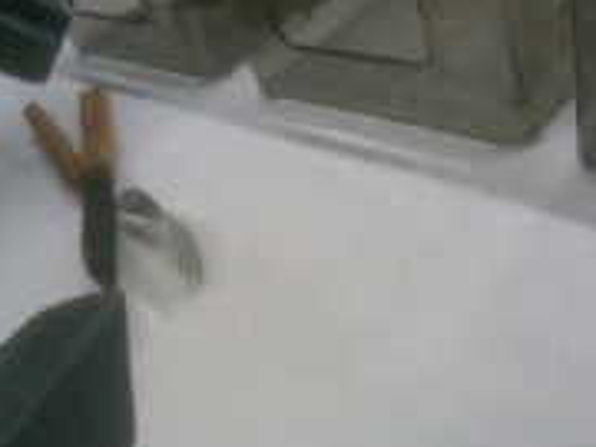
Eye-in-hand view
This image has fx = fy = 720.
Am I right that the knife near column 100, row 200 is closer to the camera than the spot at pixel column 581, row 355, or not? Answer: no
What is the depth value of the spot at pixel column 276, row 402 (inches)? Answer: 8 in
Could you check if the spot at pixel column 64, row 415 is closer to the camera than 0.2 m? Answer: yes
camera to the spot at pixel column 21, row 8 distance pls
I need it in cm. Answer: 34 cm
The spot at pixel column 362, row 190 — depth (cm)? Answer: 28 cm
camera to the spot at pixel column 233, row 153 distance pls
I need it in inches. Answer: 13 in
